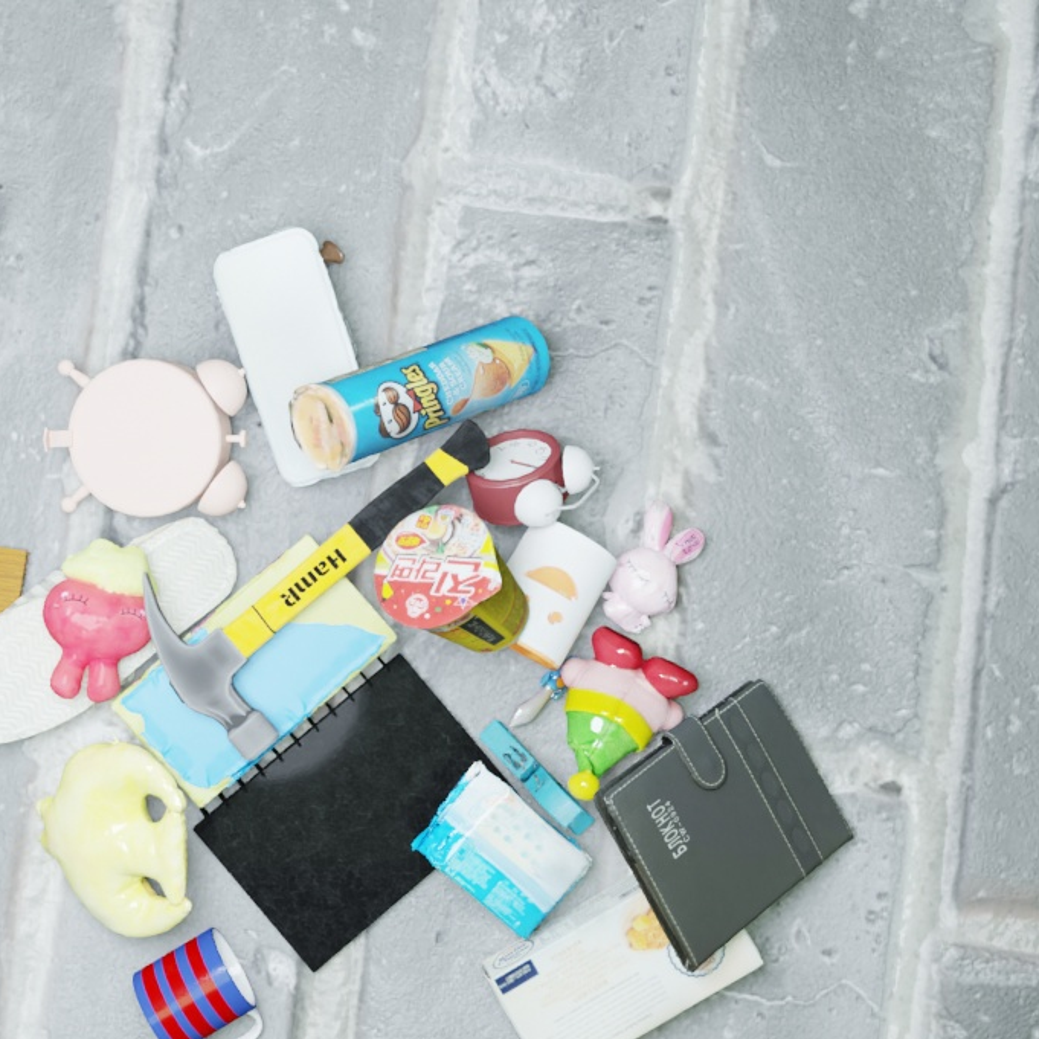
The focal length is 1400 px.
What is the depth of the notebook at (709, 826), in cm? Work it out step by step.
Endpoints: (673, 727), (774, 904)
Physical size: about 16.8 cm
Size in pixels = sqrt((774 - 673)^2 + (904 - 727)^2) = 204 px
Depth = focal length * physical size / size in pixels = 1400 * 16.8 / 204 = 115.3 cm
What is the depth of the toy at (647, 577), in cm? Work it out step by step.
Endpoints: (672, 511), (616, 626)
Physical size: about 10.9 cm
Size in pixels = sqrt((672 - 616)^2 + (626 - 511)^2) = 128 px
Depth = focal length * physical size / size in pixels = 1400 * 10.9 / 128 = 119.2 cm
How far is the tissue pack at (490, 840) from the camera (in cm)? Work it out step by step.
Endpoints: (443, 799), (559, 901)
Physical size: about 12.8 cm
Size in pixels = sqrt((559 - 443)^2 + (901 - 799)^2) = 154 px
Depth = focal length * physical size / size in pixels = 1400 * 12.8 / 154 = 116.4 cm
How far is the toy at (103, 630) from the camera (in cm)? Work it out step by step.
Endpoints: (92, 541), (100, 702)
Physical size: about 13.1 cm
Size in pixels = sqrt((100 - 92)^2 + (702 - 541)^2) = 161 px
Depth = focal length * physical size / size in pixels = 1400 * 13.1 / 161 = 113.9 cm
